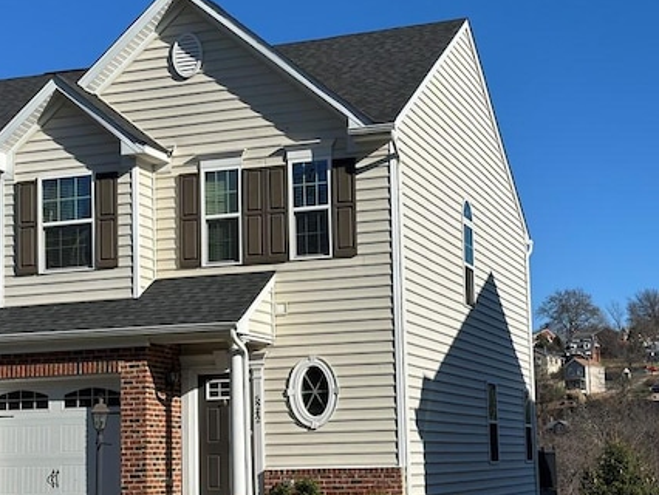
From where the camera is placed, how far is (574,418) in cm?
5882

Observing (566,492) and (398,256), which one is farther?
(566,492)

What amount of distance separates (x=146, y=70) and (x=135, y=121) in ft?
2.93

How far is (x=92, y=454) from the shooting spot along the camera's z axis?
18.5 meters

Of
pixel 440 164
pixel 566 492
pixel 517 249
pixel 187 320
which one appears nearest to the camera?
pixel 187 320

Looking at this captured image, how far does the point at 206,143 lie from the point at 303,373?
4.22 meters

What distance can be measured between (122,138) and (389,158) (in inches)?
166

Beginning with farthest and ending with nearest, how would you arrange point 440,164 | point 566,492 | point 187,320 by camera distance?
1. point 566,492
2. point 440,164
3. point 187,320

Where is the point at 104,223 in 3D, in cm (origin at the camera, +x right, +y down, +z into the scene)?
(-364, -39, 1919)

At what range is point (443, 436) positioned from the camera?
20.2 meters

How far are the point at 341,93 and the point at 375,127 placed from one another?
1991mm

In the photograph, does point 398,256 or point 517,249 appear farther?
point 517,249

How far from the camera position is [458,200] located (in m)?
22.7

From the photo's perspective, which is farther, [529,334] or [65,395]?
[529,334]

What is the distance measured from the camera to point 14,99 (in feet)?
80.5

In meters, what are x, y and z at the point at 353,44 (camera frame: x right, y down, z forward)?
(0.46, -3.88, 22.83)

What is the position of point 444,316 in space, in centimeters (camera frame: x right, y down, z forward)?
(204, 122, 2106)

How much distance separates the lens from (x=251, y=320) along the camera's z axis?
1773cm

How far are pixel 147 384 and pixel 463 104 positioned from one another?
9.26 meters

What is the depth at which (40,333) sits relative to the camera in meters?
18.0

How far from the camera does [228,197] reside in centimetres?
1942

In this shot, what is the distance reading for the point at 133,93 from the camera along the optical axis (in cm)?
2028

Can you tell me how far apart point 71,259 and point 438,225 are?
6417mm
